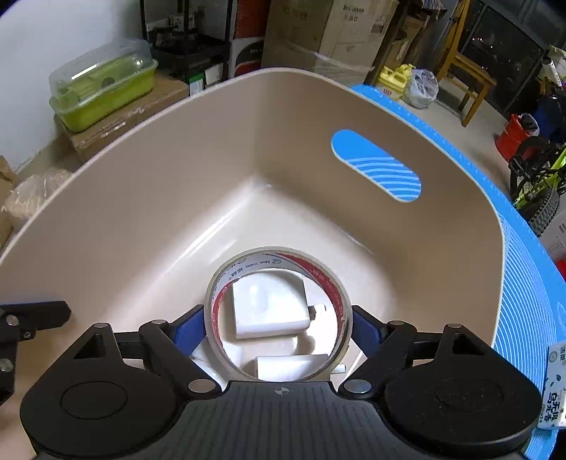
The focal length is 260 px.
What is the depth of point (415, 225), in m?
0.196
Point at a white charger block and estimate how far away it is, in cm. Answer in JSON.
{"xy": [270, 310], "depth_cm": 17.3}
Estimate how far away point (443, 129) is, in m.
1.278
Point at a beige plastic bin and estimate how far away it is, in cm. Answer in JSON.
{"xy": [176, 197], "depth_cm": 17.3}
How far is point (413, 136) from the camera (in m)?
0.157
